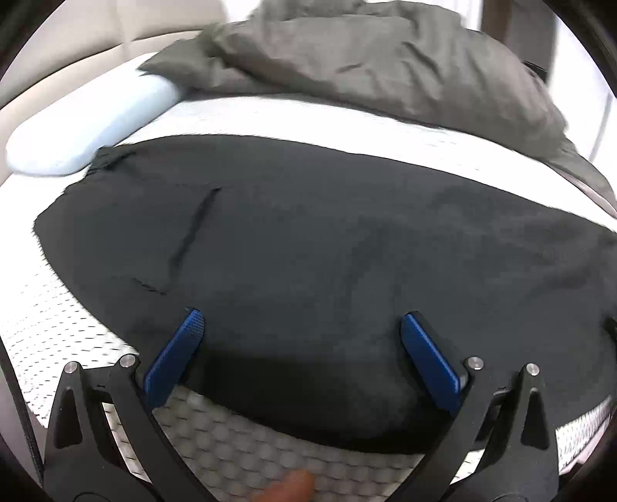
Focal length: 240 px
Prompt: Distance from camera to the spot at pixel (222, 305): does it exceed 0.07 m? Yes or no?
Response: Yes.

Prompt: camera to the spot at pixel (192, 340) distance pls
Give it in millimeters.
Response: 82

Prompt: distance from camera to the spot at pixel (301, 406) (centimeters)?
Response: 8.1

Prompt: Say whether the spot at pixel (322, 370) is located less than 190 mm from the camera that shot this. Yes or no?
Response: Yes.

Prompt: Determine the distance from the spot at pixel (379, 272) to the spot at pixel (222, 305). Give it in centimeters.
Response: 7.8

